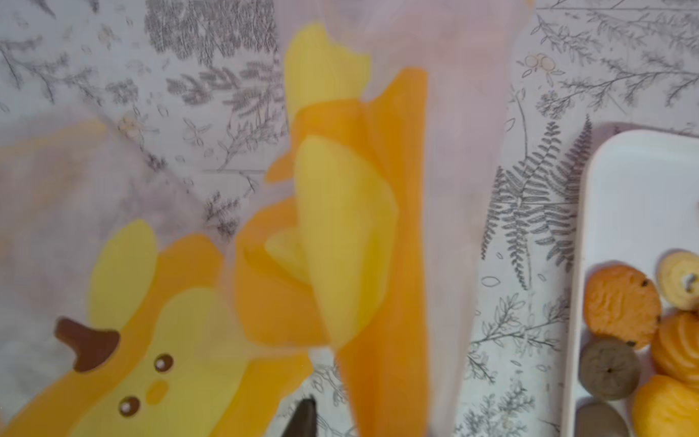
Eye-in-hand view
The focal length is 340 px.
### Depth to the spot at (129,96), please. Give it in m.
0.229 metres

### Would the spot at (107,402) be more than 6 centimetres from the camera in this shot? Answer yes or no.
Yes

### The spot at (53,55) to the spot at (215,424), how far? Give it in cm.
25.3 centimetres

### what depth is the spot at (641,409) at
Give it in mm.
162 millimetres

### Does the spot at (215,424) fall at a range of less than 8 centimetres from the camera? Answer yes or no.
No

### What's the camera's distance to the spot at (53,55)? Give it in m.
0.239 metres

